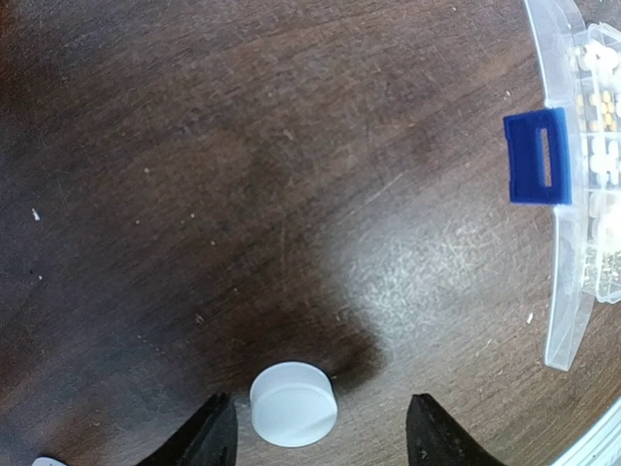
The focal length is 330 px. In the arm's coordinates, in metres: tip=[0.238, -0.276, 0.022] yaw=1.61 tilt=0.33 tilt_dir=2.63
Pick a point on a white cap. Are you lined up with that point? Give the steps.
White cap: at (294, 408)
Going straight down, the gripper lands at: (321, 407)
Error right in the image ≈ -0.009 m
Error up in the image ≈ 0.000 m
Image right, in the arm's axes = (cos(yaw), sin(yaw)) = (cos(1.61), sin(1.61)) = (-0.039, 0.999)
Image up, in the arm's axes = (-sin(yaw), cos(yaw)) = (-0.999, -0.039)
Move = error right × image right + error up × image up = -0.009 × (-0.039, 0.999) + 0.000 × (-0.999, -0.039) = (0.000, -0.009) m
Target = tip + move = (0.238, -0.276) + (0.000, -0.009) = (0.238, -0.285) m
Distance to move = √(0.000² + (-0.009)²) = 0.009 m
Lined up (within 0.02 m)? 0.009 < 0.02, so yes
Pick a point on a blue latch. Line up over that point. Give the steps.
Blue latch: at (539, 169)
Going straight down, the gripper lands at: (321, 407)
Error right in the image ≈ 0.053 m
Error up in the image ≈ 0.075 m
Image right, in the arm's axes = (cos(yaw), sin(yaw)) = (cos(1.61), sin(1.61)) = (-0.039, 0.999)
Image up, in the arm's axes = (-sin(yaw), cos(yaw)) = (-0.999, -0.039)
Move = error right × image right + error up × image up = 0.053 × (-0.039, 0.999) + 0.075 × (-0.999, -0.039) = (-0.077, 0.050) m
Target = tip + move = (0.238, -0.276) + (-0.077, 0.050) = (0.161, -0.226) m
Distance to move = √((-0.077)² + 0.050²) = 0.092 m
Lined up before the move (within 0.02 m)? 0.092 ≥ 0.02, so no
